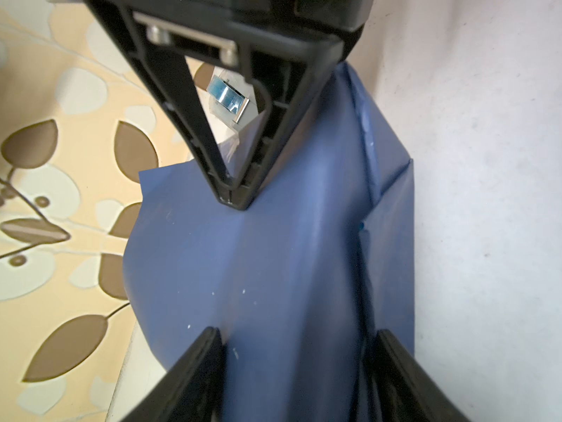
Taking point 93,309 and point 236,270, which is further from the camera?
point 93,309

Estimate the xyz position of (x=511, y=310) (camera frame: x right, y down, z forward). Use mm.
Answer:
(93, 38, 87)

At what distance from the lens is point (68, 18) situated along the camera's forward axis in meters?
0.422

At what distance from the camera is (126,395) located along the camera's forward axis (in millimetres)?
404

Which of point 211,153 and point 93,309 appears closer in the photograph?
point 211,153

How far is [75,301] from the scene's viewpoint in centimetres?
43.5

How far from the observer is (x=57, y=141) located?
16.44 inches

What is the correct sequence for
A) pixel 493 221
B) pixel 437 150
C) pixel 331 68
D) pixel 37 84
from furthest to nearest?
pixel 37 84 > pixel 437 150 > pixel 493 221 > pixel 331 68

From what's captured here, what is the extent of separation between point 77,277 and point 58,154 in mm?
196

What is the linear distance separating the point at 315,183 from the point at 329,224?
0.016m

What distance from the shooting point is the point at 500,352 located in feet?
0.284

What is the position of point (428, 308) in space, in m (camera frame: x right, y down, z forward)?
(0.073, 0.044, 0.109)

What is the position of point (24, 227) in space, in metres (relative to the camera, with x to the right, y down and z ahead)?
(-0.396, 0.023, 0.397)

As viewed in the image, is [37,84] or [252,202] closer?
[252,202]

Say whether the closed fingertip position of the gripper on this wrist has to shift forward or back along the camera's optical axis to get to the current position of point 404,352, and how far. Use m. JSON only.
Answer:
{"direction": "back", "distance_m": 0.018}

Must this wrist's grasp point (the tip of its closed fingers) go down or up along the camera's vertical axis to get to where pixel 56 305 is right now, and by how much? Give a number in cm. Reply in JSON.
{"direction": "down", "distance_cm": 9.5}

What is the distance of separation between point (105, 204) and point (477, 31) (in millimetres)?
551

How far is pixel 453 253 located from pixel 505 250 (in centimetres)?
2.0

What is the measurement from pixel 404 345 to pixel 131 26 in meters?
0.151

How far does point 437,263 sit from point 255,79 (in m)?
0.113

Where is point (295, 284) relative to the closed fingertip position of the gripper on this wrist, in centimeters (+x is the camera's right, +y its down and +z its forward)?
(-0.2, -2.6, -1.1)

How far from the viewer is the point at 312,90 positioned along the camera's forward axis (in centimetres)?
7.1

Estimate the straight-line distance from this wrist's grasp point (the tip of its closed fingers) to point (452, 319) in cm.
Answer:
7.2

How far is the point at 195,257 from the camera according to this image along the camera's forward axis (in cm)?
15.1

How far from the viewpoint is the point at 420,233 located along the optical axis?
0.121 m

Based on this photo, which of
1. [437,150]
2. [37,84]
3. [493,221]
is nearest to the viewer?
[493,221]

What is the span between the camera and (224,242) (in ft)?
0.429
